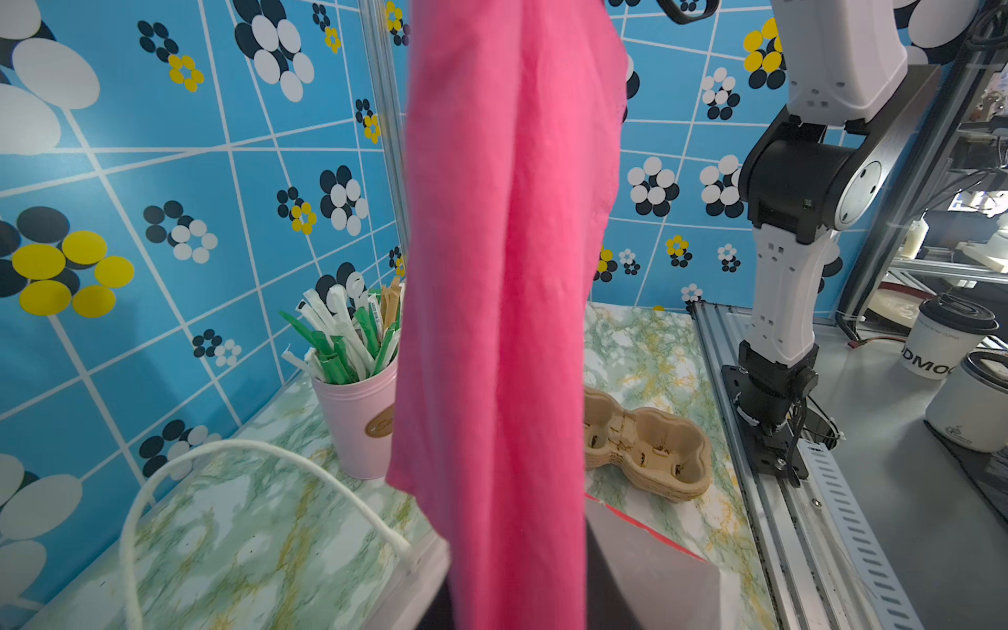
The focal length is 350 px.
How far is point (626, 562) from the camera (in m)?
0.161
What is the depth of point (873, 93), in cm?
25.7
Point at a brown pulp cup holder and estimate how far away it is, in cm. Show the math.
Position in the image: (652, 442)
Endpoints: (632, 482), (656, 409)
Size in the image = sqrt((656 - 632)^2 + (482 - 409)^2) = 77 px
Real size ≈ 10.3 cm
Depth = focal length * real size / size in the image = 350 * 10.3 / 77 = 46.8 cm
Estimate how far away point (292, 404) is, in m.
0.567
